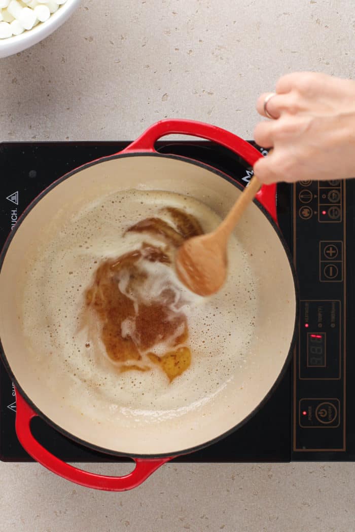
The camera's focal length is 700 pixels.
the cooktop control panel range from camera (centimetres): 62.9
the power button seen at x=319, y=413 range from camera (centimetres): 63.4
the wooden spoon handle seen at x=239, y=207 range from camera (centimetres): 54.7
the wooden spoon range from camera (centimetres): 58.1
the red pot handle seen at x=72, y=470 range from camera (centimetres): 57.6
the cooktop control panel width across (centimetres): 4.0
